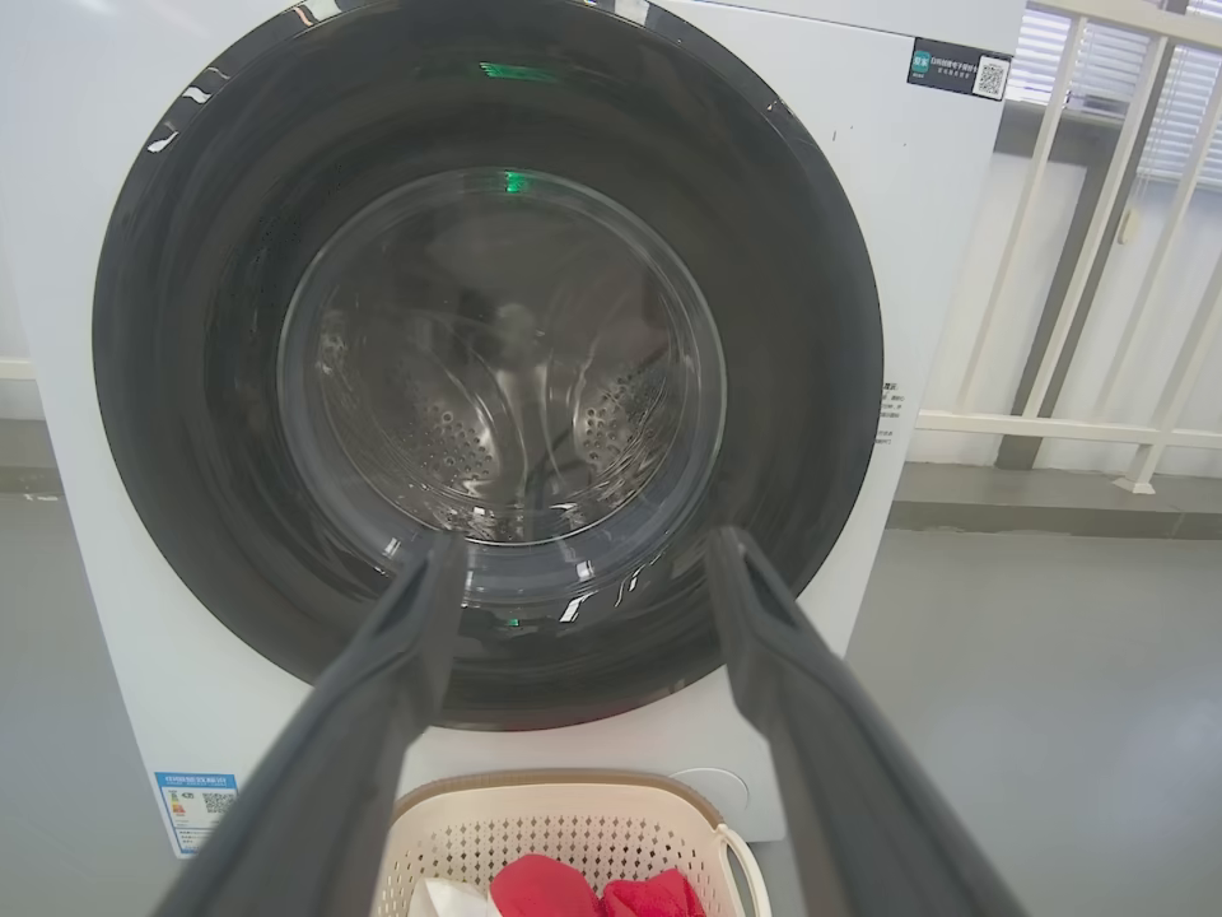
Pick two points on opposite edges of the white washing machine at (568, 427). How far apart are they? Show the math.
Actual span ≈ 59.2 cm
Endpoints: (50, 427), (910, 427)
Apparent span = 910 - 50 = 860 px
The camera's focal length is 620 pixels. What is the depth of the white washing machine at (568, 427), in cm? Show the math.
Distance = focal length * actual span / apparent span = 620 * 59.2 / 860 = 42.7 cm
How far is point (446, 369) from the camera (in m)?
0.448
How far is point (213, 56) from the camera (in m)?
0.323
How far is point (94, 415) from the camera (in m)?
0.398
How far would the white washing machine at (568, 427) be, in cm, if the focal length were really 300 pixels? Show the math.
Distance = focal length * actual span / apparent span = 300 * 59.2 / 860 = 20.7 cm
